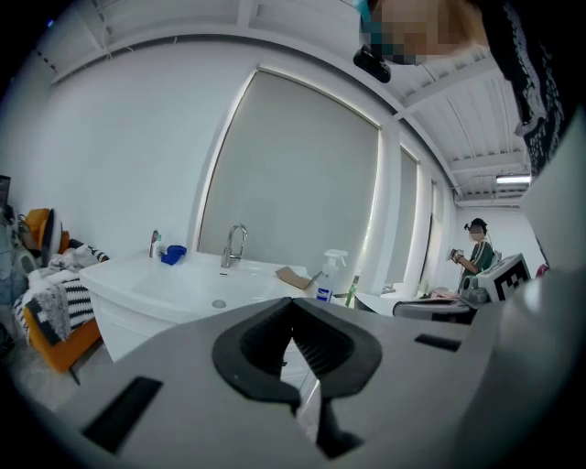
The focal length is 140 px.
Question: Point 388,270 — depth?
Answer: 158.9 centimeters or so.

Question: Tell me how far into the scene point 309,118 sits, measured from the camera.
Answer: Approximately 108.2 centimeters.

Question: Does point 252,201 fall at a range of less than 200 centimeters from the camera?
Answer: yes

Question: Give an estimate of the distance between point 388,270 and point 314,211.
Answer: roughly 136.2 centimeters

